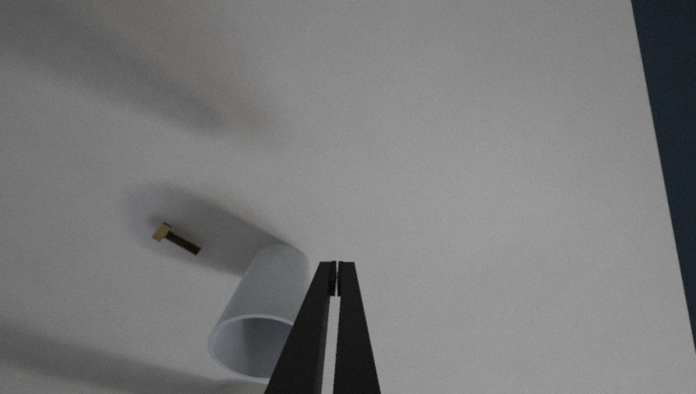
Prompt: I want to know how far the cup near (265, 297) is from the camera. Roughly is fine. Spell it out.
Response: nineteen centimetres

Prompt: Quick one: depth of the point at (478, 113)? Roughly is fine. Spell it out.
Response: twenty centimetres

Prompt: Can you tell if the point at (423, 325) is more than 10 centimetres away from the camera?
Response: yes

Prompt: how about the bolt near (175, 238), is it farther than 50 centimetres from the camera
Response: no

